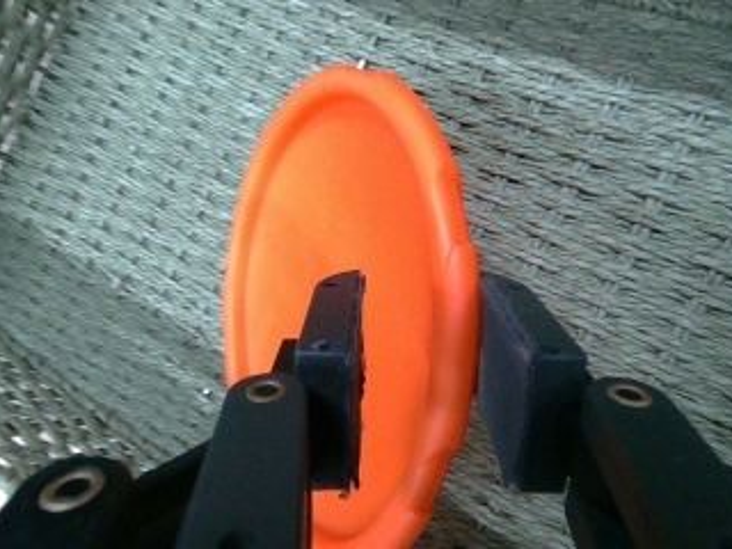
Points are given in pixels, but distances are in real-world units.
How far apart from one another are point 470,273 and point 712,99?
0.134 metres

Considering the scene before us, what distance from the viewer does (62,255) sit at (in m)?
0.263

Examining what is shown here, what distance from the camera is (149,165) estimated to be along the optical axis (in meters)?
0.249

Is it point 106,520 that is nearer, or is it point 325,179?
point 106,520

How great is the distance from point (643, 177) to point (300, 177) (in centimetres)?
12.3

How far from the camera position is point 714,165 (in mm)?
165

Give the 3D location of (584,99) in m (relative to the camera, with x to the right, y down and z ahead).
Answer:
(0.080, -0.064, 0.181)

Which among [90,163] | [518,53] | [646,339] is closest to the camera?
[646,339]

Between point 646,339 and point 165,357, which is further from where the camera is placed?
point 165,357

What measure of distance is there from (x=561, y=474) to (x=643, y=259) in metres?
0.120

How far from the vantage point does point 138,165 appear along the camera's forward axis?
25.2cm

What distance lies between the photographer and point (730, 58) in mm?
166

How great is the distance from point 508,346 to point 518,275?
0.361ft

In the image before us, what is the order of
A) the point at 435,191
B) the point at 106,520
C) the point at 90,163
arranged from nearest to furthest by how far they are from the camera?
the point at 106,520
the point at 435,191
the point at 90,163

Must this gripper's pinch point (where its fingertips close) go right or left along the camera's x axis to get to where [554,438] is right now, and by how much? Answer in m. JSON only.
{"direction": "right", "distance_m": 0.019}

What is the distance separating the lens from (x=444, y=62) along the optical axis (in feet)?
0.661

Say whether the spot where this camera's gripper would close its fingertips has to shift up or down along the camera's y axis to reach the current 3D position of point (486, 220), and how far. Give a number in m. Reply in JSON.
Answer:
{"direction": "up", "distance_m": 0.027}

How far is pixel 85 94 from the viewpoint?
0.270m

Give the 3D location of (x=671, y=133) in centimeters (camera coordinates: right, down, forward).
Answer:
(10.5, -4.9, 17.0)

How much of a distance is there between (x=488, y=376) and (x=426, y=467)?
0.072 feet

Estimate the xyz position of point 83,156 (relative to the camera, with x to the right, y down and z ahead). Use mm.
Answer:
(-152, -63, 266)

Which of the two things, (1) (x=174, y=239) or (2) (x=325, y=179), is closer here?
(2) (x=325, y=179)

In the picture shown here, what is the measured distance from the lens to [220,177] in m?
0.235

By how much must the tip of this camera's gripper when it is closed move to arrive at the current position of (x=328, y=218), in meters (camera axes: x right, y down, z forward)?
(-0.023, -0.027, 0.068)

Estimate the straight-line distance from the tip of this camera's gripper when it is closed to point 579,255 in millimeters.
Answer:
94

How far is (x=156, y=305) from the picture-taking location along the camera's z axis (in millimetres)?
239

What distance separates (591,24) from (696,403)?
13.9cm
